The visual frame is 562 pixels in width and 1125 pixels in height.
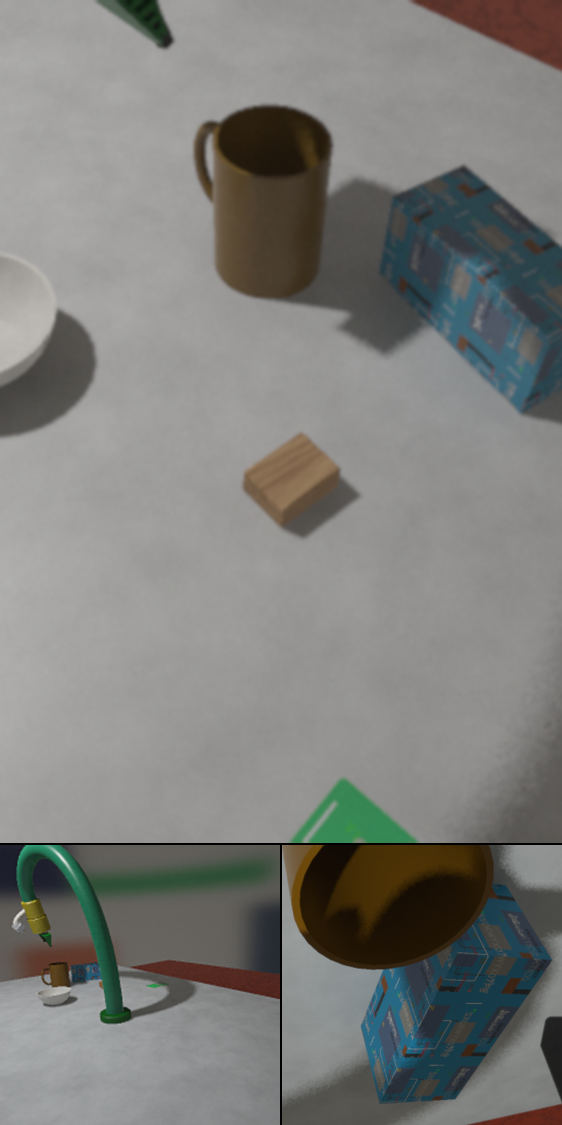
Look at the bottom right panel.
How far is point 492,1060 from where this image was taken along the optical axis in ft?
1.779

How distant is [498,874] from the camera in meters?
0.353

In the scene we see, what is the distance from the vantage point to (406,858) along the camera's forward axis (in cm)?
27.0

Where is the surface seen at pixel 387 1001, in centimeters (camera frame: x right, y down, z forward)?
(-2.5, 1.2, 37.9)

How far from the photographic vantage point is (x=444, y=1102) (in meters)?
0.583

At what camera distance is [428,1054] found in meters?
0.353

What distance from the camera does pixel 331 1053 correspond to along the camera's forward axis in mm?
454

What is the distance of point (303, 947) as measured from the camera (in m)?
0.353

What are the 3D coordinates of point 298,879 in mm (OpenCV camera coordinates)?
(-44, -38, 182)

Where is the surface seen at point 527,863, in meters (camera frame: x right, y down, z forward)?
(0.072, -0.084, 0.353)

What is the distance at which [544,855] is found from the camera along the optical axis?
352 mm

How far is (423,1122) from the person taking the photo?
60.8cm
